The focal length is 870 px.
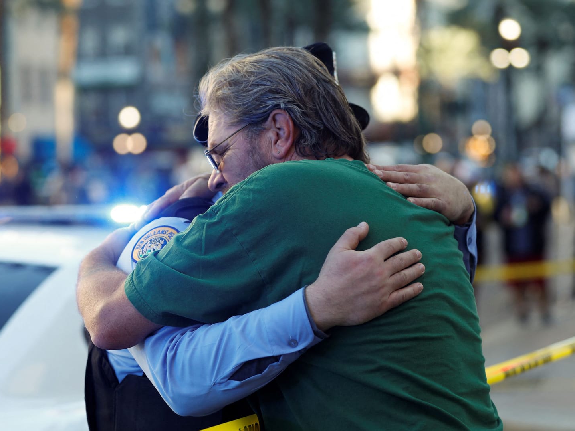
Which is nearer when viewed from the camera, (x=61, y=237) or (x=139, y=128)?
(x=61, y=237)

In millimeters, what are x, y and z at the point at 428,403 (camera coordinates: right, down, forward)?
(282, 377, 1746)

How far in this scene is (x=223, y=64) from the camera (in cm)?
213

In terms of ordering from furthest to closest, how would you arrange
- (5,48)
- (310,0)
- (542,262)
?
(310,0), (5,48), (542,262)

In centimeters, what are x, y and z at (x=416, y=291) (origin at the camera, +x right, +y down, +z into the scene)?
(26, 16, 177)

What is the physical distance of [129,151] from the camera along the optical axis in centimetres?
2617

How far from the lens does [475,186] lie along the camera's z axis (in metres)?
13.2

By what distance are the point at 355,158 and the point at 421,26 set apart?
2764cm

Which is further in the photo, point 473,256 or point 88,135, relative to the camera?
point 88,135

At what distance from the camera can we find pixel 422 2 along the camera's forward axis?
27.6 meters

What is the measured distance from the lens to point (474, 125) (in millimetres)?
50206

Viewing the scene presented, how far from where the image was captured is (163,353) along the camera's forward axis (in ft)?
5.96

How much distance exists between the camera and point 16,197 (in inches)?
714

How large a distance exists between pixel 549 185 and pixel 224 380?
46.2ft

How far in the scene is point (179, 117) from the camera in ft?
170

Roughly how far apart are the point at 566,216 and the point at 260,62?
23.9 meters

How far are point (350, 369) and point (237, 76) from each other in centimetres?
73

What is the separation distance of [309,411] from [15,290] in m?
1.42

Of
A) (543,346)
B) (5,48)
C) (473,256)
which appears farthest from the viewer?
(5,48)

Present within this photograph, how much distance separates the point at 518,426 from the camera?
5.56 meters

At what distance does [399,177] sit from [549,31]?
124ft

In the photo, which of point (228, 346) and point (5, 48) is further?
point (5, 48)

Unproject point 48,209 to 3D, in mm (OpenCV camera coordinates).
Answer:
(-1687, -44, 6096)
